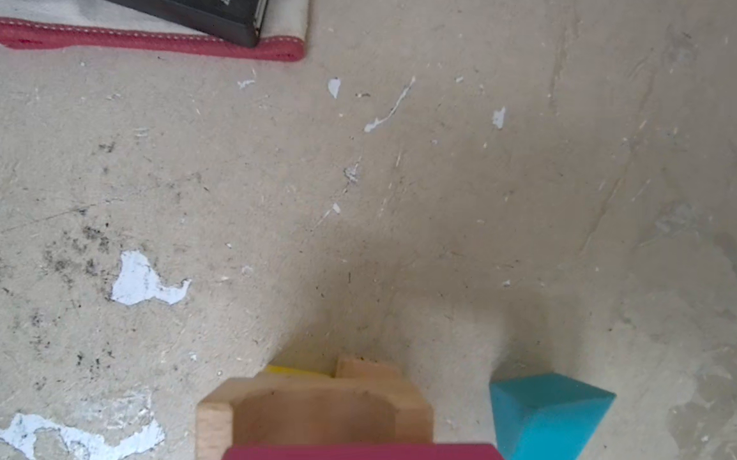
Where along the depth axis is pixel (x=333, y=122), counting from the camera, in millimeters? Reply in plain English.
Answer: Relative to the camera, pixel (x=333, y=122) sits at a depth of 186 millimeters.
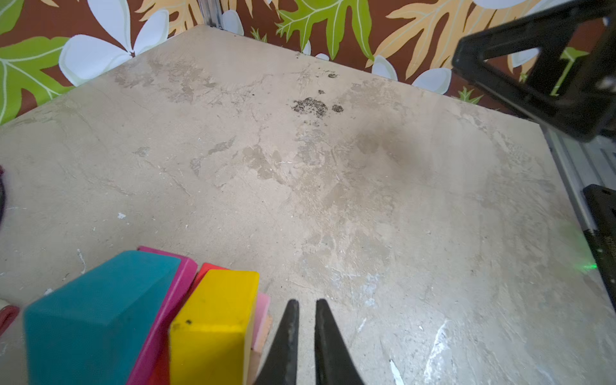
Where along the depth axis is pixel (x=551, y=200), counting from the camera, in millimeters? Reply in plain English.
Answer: Relative to the camera, pixel (x=551, y=200) sits at a depth of 278 millimeters.
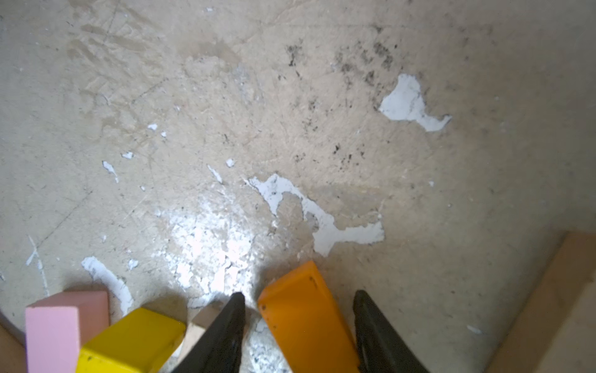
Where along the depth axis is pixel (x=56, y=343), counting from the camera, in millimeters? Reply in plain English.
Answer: Relative to the camera, pixel (x=56, y=343) sits at a depth of 101 millimeters.
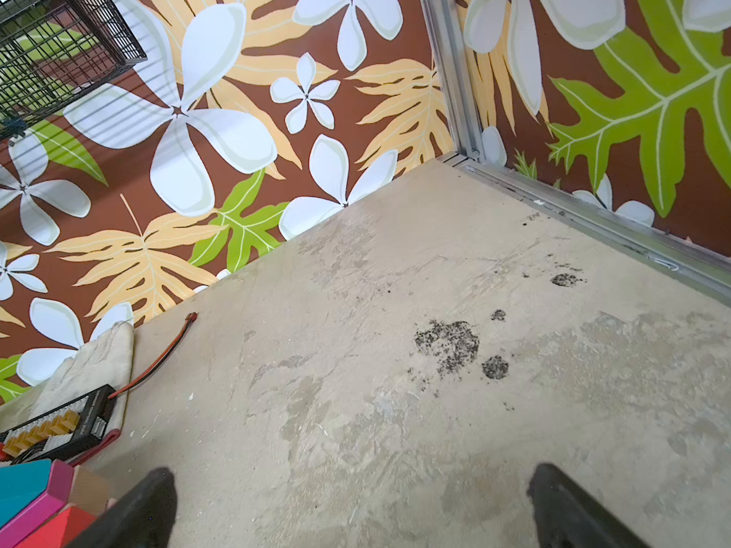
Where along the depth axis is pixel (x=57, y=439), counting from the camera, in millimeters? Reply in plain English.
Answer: Relative to the camera, pixel (x=57, y=439) sits at a depth of 361 millimeters.
